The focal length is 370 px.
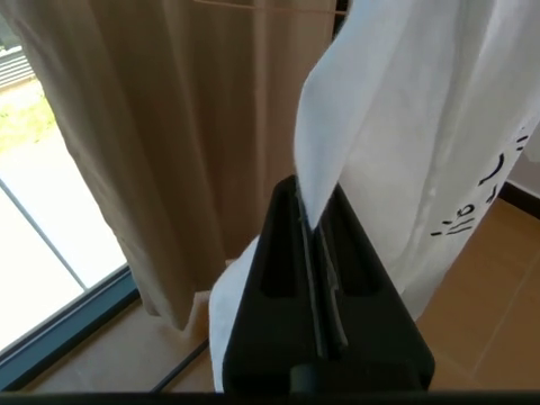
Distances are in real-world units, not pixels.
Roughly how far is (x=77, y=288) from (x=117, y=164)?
81.6 cm

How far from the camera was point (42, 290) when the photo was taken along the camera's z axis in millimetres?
1201

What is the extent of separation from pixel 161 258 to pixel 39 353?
0.58m

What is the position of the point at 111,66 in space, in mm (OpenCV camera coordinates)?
(-263, -227, 623)

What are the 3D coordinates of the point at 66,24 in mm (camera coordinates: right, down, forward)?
(-279, -246, 514)

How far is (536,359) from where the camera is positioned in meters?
1.10

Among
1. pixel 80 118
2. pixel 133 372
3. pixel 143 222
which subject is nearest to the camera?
pixel 80 118

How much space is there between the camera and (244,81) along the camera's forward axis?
824 millimetres

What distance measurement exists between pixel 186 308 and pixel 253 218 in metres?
0.36

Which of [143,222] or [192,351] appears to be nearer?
[143,222]

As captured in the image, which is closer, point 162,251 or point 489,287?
point 162,251

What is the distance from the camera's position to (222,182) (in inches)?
41.06

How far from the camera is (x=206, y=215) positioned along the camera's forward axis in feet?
3.12

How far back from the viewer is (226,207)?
3.710 feet

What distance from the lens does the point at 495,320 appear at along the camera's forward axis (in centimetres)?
118.6

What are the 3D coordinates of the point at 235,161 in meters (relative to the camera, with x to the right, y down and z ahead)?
(-0.090, -0.110, 1.001)

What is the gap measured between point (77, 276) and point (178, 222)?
1.834 ft

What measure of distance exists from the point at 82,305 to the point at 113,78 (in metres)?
0.92

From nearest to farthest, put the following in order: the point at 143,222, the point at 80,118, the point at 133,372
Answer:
1. the point at 80,118
2. the point at 143,222
3. the point at 133,372

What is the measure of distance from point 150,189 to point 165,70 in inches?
11.30

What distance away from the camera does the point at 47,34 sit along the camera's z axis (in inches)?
19.57

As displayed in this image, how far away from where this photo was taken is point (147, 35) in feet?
1.97

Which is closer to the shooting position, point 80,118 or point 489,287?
point 80,118
